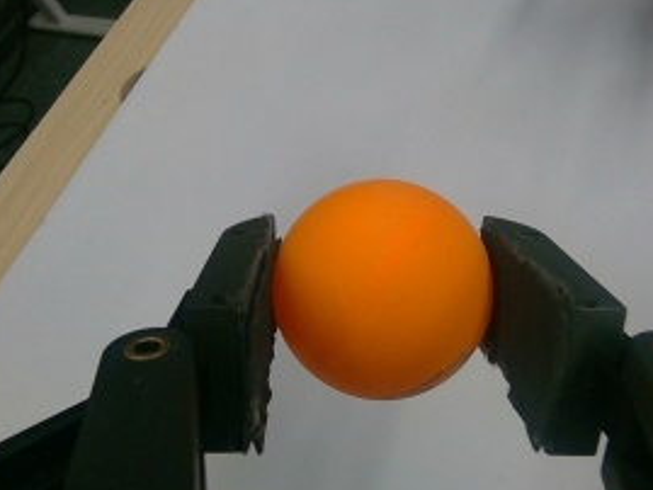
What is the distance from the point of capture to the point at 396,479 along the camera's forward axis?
0.244 metres

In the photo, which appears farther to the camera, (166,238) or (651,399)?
(166,238)

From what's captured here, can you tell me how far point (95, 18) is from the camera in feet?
5.494

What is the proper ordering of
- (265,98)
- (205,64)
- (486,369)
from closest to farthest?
(486,369) < (265,98) < (205,64)

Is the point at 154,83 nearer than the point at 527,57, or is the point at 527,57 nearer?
the point at 527,57

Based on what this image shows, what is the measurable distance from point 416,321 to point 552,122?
280 mm

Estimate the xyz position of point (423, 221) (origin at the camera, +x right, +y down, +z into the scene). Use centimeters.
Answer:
(1.6, -0.4, 8.5)

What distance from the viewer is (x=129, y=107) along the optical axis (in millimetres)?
408

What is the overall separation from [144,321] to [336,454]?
138 millimetres

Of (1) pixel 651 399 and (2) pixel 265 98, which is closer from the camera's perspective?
(1) pixel 651 399

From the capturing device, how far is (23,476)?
0.207ft

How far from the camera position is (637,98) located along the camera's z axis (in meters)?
0.311

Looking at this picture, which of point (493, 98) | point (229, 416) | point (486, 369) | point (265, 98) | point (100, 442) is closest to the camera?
point (100, 442)

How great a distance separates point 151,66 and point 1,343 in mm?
237

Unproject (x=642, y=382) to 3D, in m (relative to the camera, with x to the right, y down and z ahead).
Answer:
(0.038, 0.017, 0.064)

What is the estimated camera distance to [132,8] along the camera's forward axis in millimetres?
511

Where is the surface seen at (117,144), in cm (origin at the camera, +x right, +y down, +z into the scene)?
(-15.6, -7.6, 39.1)

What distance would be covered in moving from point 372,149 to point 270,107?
8.7 cm

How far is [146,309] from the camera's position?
1.037ft

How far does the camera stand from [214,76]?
0.404 m

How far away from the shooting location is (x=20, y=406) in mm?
303

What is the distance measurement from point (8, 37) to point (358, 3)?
5.766 feet

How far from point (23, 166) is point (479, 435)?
40.3 centimetres
